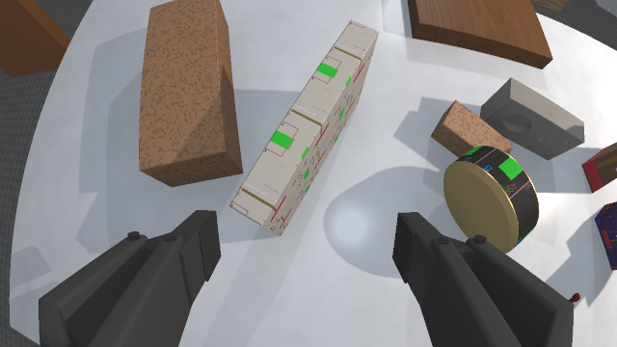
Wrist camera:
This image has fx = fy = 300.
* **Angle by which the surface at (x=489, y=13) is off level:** 0°
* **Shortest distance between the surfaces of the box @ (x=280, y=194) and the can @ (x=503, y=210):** 0.09 m
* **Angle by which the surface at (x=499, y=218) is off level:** 90°
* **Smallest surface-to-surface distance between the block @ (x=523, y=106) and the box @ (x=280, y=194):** 0.13 m
